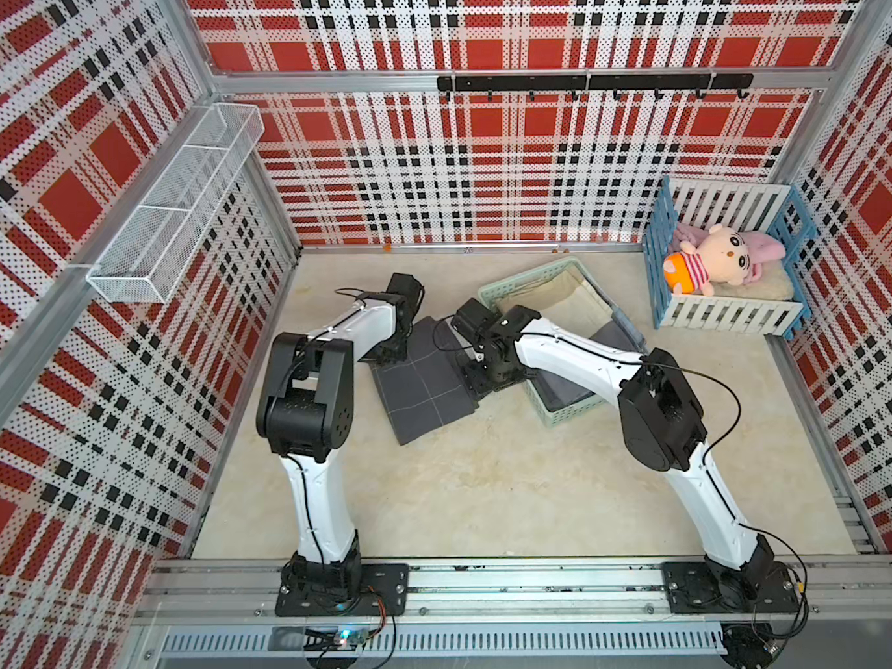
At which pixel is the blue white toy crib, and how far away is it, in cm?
(780, 208), 111.3 cm
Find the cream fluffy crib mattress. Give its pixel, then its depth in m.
(774, 281), 1.049 m
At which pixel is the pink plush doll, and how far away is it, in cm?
(705, 257), 98.7 cm
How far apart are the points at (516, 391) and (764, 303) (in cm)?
55.4
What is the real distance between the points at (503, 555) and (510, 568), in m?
0.02
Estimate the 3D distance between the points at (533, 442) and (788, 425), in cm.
50.2
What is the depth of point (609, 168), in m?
1.12
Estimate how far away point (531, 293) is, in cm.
104.3
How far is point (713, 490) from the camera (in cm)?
60.8
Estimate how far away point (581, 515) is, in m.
0.82
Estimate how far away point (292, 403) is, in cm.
54.3
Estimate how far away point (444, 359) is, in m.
1.01
